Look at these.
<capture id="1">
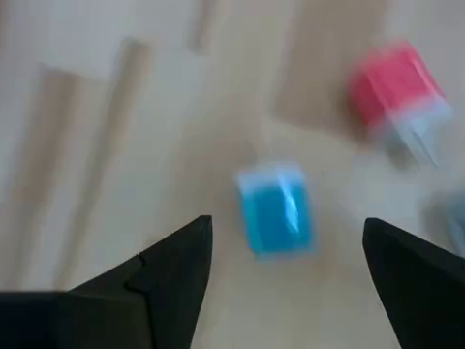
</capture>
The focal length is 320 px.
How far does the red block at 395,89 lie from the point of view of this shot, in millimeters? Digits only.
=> 124
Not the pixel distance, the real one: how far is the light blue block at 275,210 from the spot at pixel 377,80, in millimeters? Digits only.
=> 70
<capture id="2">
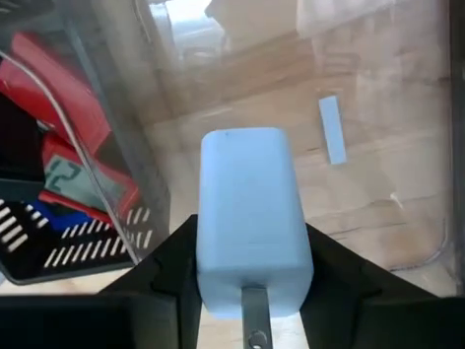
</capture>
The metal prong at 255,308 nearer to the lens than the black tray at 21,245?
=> yes
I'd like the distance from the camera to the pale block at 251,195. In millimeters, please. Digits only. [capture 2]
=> 85
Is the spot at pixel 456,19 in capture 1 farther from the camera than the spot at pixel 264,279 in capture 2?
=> yes
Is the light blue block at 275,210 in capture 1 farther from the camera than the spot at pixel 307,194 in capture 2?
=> no
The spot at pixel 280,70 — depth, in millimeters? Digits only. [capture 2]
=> 177
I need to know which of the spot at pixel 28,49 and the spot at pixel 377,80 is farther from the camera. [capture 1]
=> spot at pixel 28,49
